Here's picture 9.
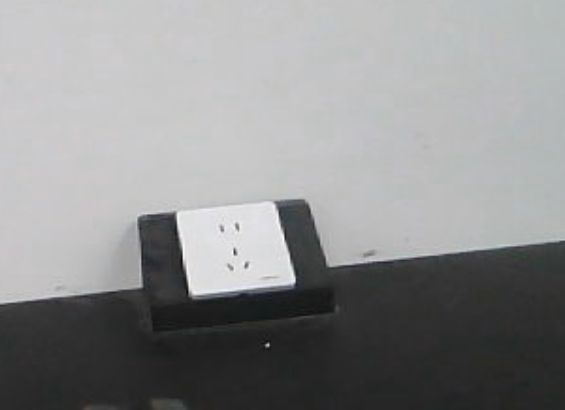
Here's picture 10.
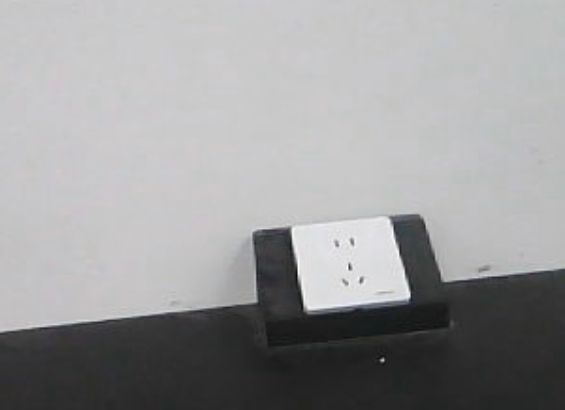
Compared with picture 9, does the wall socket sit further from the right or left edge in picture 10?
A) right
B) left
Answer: B) left
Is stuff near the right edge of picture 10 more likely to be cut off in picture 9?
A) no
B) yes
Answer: A) no
